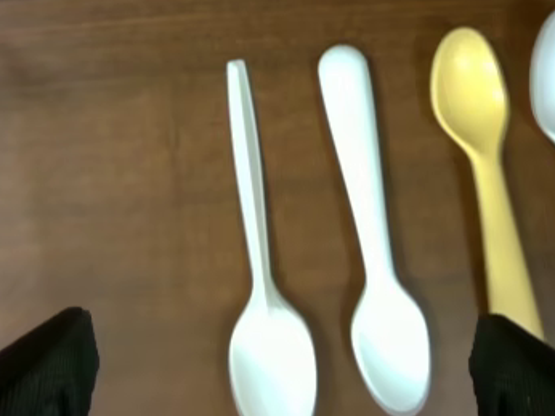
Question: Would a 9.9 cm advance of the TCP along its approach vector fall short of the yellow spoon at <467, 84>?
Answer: yes

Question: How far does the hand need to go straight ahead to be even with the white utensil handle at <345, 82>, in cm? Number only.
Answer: 15.3

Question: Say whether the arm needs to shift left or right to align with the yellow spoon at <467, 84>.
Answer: right

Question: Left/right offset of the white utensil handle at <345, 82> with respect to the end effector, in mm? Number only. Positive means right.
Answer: 27

